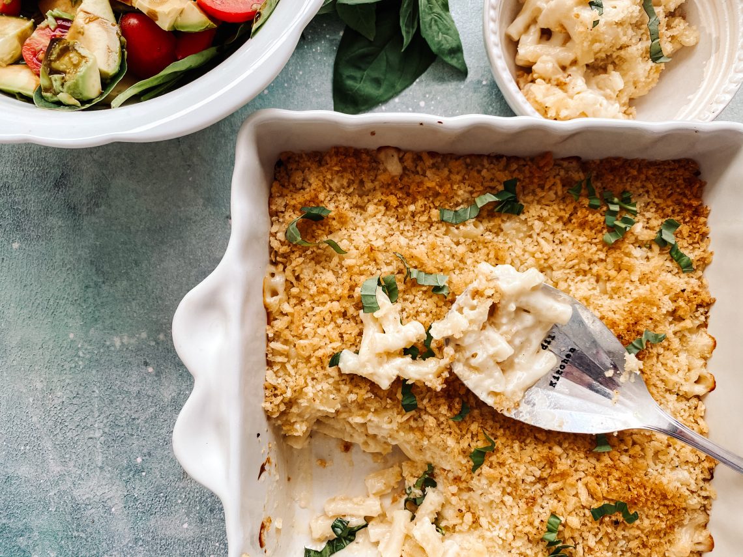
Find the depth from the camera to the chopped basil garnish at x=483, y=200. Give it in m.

roughly 0.449 meters

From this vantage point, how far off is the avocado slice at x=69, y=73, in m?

roughly 0.423 meters

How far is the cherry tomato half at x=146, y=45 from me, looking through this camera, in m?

roughly 0.434 meters

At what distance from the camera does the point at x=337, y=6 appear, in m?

roughly 0.489 meters

